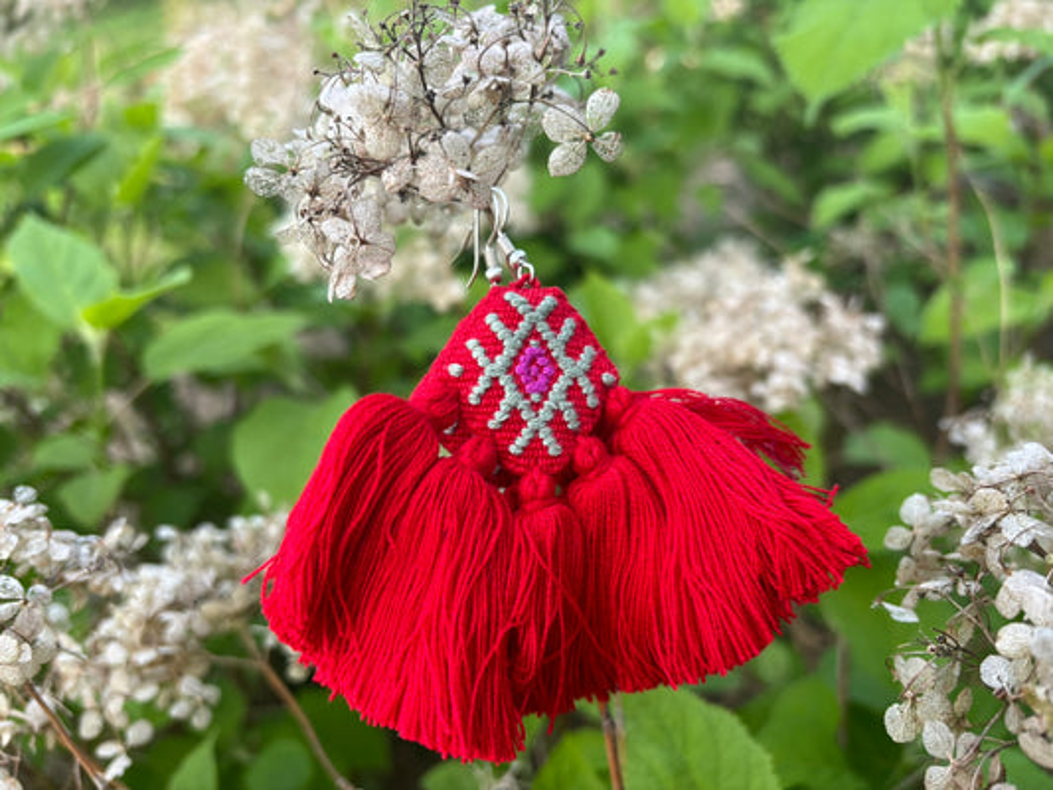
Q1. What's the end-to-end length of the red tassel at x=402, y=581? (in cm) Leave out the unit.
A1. 6.0

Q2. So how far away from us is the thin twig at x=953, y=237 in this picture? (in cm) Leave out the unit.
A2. 43.6

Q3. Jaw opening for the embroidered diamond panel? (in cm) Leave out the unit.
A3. 3.3

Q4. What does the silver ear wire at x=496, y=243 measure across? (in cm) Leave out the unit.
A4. 0.8

